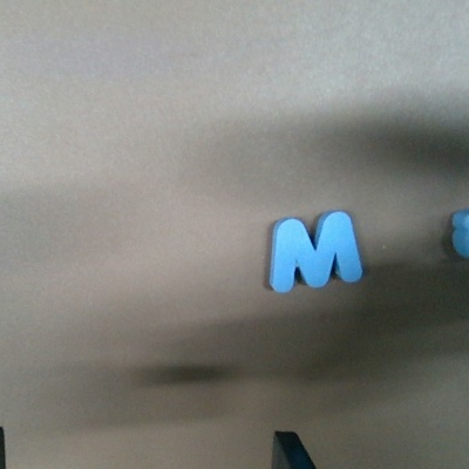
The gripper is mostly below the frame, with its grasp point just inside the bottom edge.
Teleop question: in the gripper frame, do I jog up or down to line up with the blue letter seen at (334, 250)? Up.
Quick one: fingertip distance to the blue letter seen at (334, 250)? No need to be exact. 114 millimetres.
